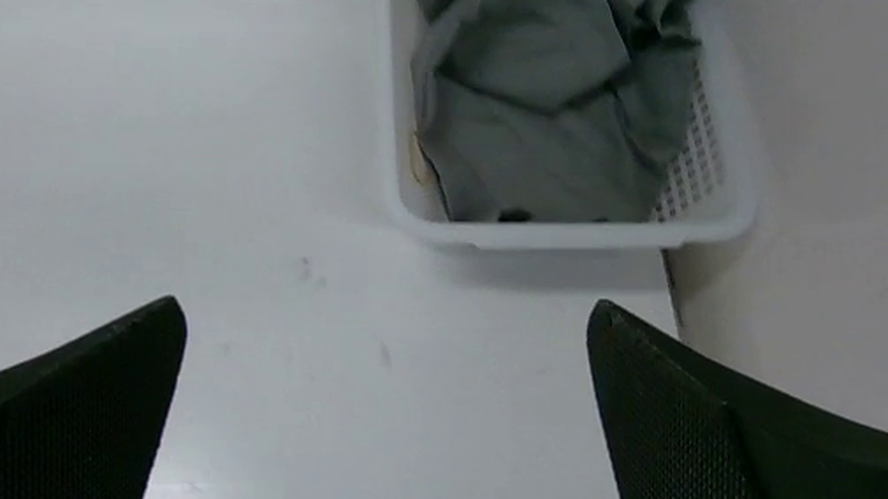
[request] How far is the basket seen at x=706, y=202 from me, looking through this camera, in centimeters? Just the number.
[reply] 51.7
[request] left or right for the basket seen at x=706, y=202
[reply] right
